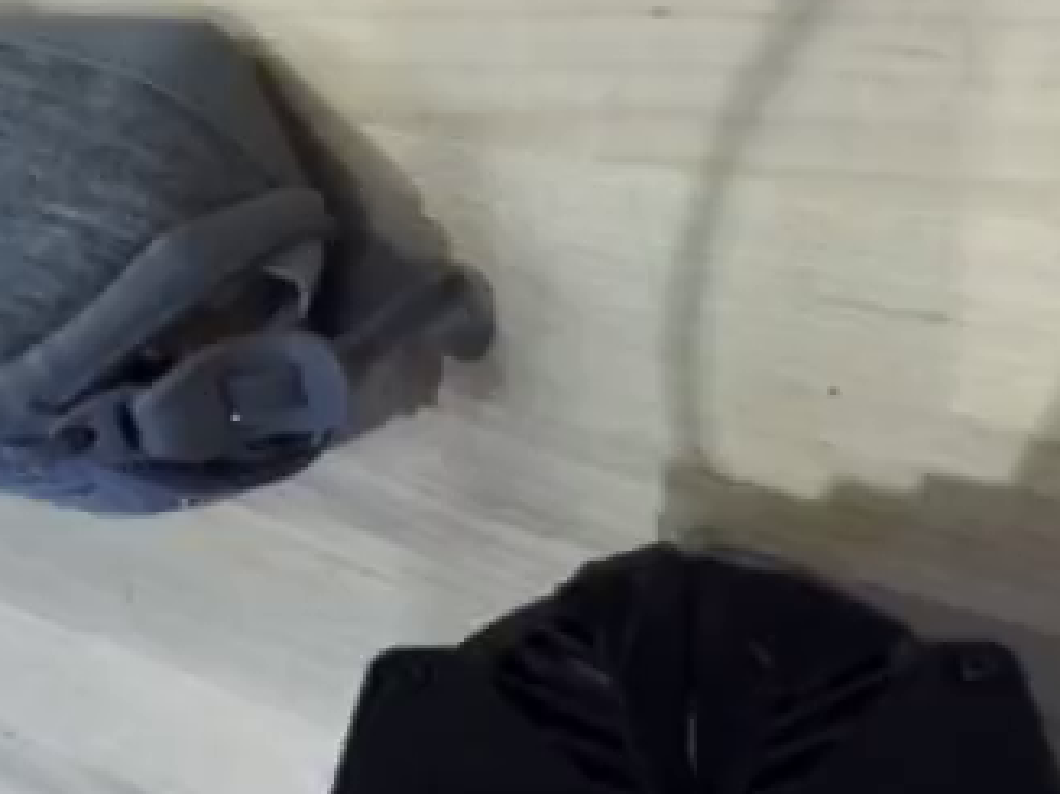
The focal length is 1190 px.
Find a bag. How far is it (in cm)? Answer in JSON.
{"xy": [4, 247], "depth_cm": 17.6}
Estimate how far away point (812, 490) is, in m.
0.19
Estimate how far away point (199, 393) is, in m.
0.19
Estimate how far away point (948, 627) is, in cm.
19.0
